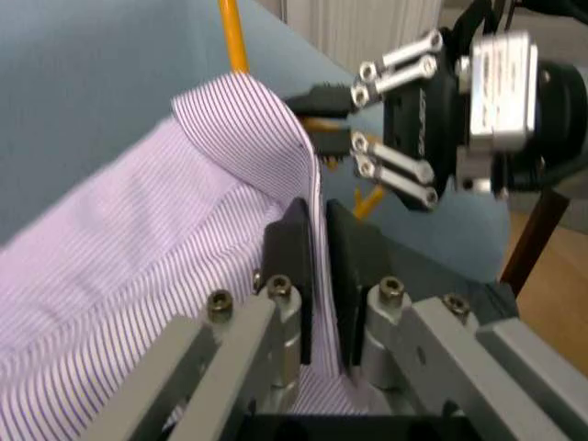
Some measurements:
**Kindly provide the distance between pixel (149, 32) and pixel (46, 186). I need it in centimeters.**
24.4 cm

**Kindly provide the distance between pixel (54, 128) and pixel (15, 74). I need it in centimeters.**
6.0 cm

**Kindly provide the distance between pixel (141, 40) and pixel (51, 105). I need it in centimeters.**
15.9 cm

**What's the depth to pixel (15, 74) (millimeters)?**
373 mm

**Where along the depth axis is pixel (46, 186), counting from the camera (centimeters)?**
42.3 cm

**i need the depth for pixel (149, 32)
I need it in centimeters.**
50.3 cm

